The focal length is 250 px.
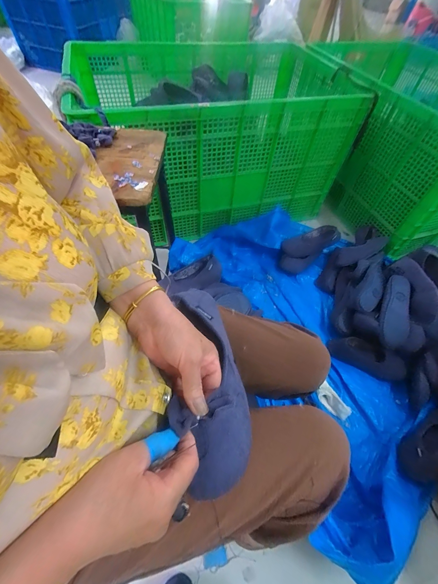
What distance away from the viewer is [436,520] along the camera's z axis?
2.149 feet

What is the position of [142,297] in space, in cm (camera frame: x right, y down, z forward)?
(-8.7, 0.7, 28.0)

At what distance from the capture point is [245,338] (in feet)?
1.279

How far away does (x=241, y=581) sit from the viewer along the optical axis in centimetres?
57.5

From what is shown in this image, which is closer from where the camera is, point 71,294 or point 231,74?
point 71,294

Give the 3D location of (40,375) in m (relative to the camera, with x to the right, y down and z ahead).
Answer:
(-0.114, 0.053, 0.159)

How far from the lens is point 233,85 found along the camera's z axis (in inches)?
46.79

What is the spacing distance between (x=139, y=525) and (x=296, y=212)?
1320 millimetres

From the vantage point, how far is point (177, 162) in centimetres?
85.9

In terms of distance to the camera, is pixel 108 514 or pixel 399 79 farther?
pixel 399 79

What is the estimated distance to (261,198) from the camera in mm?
1125

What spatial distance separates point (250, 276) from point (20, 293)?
947 millimetres

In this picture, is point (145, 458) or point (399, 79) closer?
point (145, 458)

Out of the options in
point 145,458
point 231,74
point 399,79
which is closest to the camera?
point 145,458

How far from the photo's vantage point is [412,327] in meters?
0.843

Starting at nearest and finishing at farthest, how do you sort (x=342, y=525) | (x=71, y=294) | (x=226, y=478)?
(x=71, y=294), (x=226, y=478), (x=342, y=525)

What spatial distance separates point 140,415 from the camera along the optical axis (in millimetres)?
251

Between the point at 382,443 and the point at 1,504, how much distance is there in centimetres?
91.1

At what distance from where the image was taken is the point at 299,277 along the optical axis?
1.072 meters

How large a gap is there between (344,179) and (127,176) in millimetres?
1130

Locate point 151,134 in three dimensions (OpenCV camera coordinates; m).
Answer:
(-0.177, -0.413, 0.654)

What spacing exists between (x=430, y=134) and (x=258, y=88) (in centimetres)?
92.6
